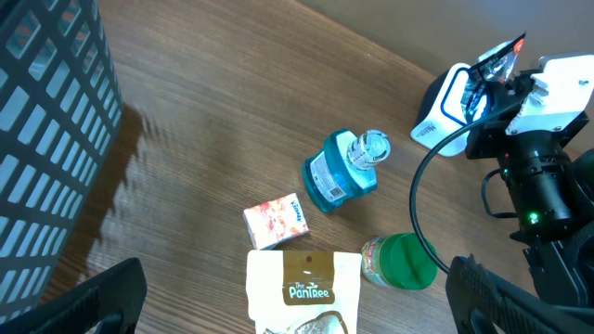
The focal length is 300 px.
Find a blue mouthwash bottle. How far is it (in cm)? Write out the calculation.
Pixel: (339, 170)
Opposite edges: (333, 134), (361, 196)
Size in the image = sqrt((361 - 333)**2 + (196 - 134)**2) = 68 px
Physical size ~ 7.3 cm
Distance from the camera = focal length * physical size / size in the image = 300 * 7.3 / 68 = 32.2 cm
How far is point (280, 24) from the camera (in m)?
0.512
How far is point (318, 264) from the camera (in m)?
0.382
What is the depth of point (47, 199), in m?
0.243
